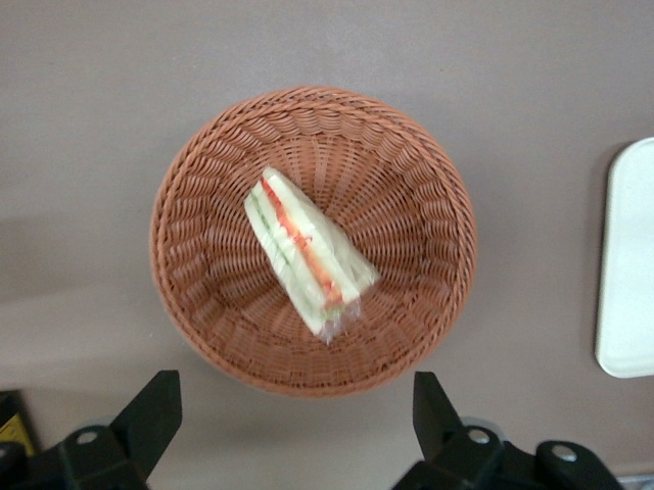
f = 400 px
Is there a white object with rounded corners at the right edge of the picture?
Yes, a white object with rounded corners is partly visible at the right edge.
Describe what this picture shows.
A wrapped sandwich sits in a round brown woven basket on a plain grey surface, with black gripper parts at the bottom and part of a white object on the right.
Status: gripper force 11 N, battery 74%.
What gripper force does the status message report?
The reported gripper force is 11 N.
Say the depth of the tray at (625,265). Use millimetres. Digits only.
416
So how far away from us is the spot at (379,52) in this picture in millimetres? Digits only.
355
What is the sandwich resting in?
A round wicker basket
Depth reading at the sandwich at (308,256) in millimetres? Digits only.
307
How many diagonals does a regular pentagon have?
Five diagonals
